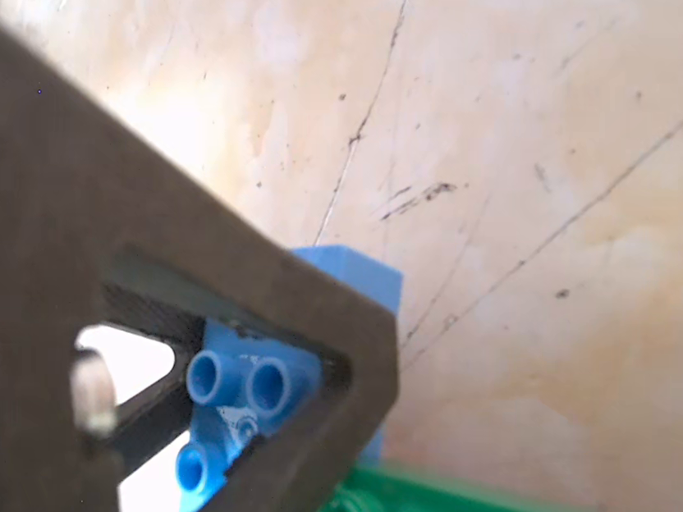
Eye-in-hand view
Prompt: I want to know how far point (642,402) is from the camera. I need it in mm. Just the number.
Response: 103

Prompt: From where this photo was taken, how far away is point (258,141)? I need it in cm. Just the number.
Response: 16.1

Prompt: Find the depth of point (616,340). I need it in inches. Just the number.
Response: 4.2

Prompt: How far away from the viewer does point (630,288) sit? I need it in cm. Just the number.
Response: 10.7

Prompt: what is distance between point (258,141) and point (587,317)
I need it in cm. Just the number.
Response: 9.2

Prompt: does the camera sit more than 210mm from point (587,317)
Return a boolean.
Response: False

